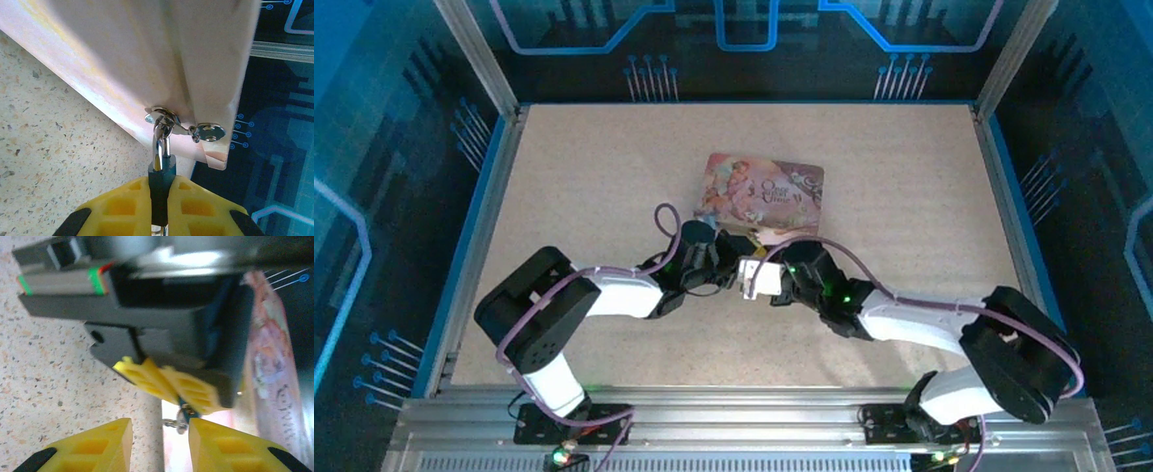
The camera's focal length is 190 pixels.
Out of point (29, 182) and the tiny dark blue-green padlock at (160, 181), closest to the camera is the tiny dark blue-green padlock at (160, 181).
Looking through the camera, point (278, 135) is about 0.612 m away.
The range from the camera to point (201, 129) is 0.084 m.
